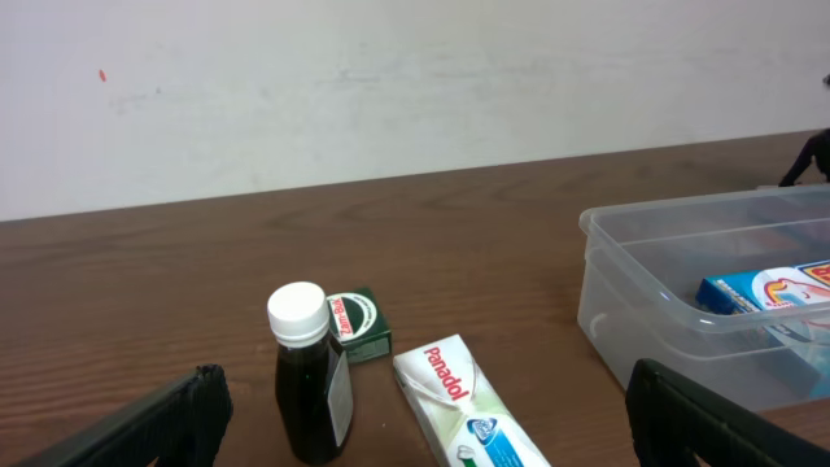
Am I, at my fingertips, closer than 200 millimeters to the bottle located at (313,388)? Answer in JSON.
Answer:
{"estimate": true}
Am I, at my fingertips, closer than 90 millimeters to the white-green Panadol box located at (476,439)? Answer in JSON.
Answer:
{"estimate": false}
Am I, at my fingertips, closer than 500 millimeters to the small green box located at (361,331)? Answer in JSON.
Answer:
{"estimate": true}
